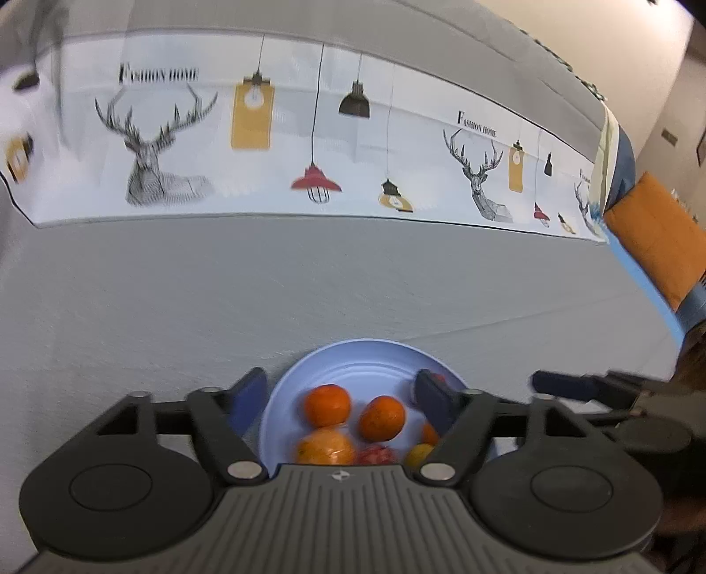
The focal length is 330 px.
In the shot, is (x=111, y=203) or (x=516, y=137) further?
(x=516, y=137)

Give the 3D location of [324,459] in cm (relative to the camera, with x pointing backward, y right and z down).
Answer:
(-19.9, -1.3, 10.9)

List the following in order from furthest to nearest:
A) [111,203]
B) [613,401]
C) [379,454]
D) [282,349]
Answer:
1. [111,203]
2. [282,349]
3. [379,454]
4. [613,401]

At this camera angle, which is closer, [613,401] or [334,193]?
[613,401]

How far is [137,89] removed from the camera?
336mm

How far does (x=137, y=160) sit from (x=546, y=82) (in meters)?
0.930

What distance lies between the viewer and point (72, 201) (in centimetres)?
30.8

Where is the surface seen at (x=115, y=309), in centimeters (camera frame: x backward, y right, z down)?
(-25.2, -21.2, 1.4)

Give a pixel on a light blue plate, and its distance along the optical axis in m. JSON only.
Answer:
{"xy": [366, 358], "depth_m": 0.286}

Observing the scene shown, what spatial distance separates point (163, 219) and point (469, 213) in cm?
52.5

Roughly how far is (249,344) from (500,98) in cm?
72.2

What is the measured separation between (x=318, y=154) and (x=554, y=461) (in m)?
0.506

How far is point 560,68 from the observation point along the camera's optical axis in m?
0.596

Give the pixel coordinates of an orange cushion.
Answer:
(657, 238)

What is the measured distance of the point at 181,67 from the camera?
35.1 cm

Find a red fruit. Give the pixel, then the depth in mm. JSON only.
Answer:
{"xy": [375, 455], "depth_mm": 215}

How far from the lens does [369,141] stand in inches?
20.10

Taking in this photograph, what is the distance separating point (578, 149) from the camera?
771 mm

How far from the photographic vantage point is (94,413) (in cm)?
18.5

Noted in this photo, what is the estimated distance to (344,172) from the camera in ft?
1.642
